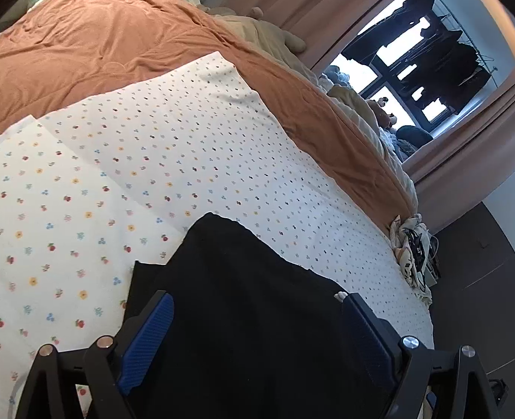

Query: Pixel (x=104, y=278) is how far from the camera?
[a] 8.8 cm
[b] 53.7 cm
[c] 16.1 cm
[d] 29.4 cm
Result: c
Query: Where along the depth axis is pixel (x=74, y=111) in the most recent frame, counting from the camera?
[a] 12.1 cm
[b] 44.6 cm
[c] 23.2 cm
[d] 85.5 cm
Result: c
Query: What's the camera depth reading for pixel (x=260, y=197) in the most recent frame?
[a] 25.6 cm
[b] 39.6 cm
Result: b
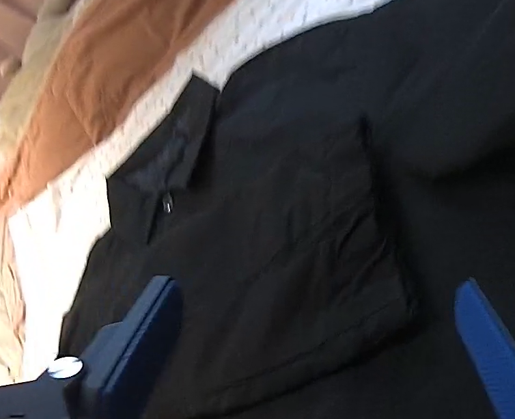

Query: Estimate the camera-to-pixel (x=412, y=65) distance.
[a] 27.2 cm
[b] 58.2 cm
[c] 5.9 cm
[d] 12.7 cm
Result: a
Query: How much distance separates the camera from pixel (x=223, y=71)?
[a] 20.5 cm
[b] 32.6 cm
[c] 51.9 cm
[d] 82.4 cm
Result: c
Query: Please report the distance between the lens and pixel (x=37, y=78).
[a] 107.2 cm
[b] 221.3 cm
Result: a
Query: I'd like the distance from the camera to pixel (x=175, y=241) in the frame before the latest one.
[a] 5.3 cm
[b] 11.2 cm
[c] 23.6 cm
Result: c
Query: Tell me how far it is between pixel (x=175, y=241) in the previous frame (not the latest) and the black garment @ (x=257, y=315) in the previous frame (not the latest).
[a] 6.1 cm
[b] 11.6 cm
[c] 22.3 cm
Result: b
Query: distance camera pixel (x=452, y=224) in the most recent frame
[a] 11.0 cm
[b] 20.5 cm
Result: b
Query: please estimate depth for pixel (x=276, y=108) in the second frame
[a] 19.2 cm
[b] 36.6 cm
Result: b
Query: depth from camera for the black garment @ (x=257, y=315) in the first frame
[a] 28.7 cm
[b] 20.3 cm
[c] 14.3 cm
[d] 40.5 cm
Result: b
